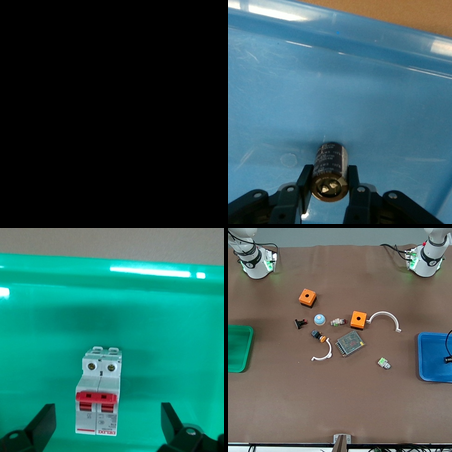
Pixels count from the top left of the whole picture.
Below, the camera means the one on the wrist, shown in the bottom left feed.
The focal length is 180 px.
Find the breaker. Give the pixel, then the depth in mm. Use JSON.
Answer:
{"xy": [99, 391], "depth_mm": 146}

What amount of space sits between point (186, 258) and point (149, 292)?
0.160ft

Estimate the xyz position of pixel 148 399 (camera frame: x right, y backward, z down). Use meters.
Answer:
(0.044, -0.214, 0.071)

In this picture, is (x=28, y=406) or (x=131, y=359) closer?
(x=131, y=359)

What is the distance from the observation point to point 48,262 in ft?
0.529

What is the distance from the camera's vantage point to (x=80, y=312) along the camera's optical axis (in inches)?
7.70

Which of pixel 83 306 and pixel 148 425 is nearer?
pixel 83 306

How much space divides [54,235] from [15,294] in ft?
0.244

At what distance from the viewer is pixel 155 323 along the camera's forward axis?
192mm

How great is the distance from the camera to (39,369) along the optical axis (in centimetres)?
21.5

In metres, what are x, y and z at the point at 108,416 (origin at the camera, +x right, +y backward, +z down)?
(-0.003, -0.149, 0.063)

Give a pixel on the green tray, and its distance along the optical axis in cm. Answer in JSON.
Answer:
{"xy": [26, 321], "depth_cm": 20.2}

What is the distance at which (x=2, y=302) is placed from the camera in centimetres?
19.9

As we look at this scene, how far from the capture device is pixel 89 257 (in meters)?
0.182

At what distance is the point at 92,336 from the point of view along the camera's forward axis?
0.660 feet

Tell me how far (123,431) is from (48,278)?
199 millimetres

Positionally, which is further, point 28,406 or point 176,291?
point 28,406

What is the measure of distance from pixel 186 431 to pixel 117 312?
128mm

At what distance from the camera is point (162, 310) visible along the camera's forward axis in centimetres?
18.9
